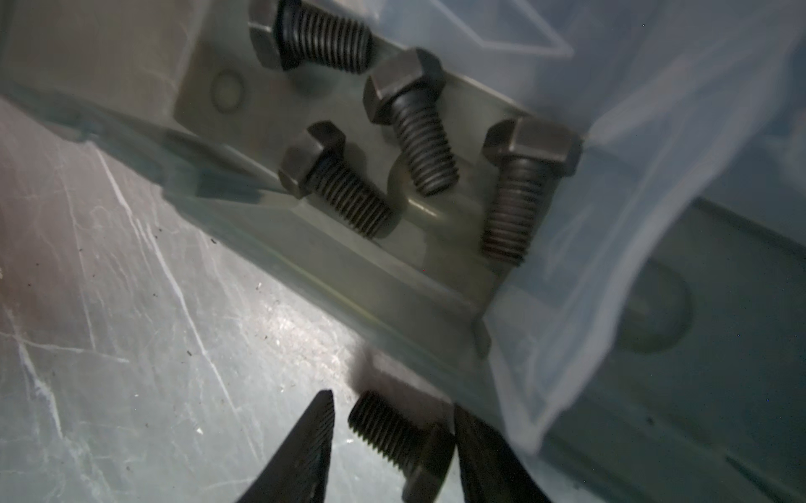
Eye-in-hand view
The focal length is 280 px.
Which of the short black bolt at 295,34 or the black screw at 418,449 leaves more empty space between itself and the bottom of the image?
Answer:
the short black bolt
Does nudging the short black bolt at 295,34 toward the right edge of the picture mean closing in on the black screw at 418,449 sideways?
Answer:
yes
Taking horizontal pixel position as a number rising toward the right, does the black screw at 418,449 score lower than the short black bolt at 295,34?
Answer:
no
